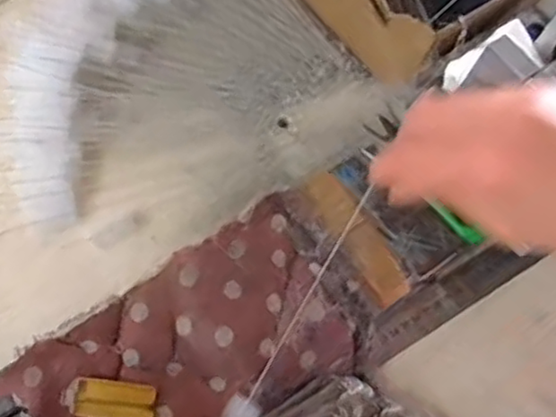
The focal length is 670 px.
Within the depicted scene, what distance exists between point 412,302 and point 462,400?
7.5 centimetres

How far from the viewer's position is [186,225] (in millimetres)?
523

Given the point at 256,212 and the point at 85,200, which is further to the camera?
the point at 85,200

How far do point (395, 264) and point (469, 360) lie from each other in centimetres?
9.7

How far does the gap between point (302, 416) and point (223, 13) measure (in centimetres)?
33.1

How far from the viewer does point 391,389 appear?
0.49 meters

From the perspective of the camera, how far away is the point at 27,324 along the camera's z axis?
482 millimetres

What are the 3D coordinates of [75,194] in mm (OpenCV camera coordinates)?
(-158, -11, 504)

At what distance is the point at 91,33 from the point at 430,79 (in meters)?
0.26

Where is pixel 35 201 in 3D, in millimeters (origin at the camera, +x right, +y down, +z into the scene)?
(-186, -5, 493)

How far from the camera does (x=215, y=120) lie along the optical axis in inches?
21.70

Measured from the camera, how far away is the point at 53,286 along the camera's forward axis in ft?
1.63

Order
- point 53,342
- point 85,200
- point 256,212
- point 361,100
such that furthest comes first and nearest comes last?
1. point 361,100
2. point 85,200
3. point 256,212
4. point 53,342

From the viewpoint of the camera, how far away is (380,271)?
475 millimetres

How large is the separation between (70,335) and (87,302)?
87 millimetres

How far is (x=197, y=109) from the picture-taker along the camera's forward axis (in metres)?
0.55

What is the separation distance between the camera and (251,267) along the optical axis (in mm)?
443

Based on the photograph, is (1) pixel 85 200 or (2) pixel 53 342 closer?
(2) pixel 53 342

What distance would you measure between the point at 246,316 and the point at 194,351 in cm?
4.0

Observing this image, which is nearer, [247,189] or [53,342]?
[53,342]

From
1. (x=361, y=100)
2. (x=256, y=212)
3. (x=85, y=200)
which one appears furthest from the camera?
(x=361, y=100)

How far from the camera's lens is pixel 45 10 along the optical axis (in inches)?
20.80

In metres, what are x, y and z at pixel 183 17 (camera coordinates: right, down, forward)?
(-0.081, -0.161, 0.556)
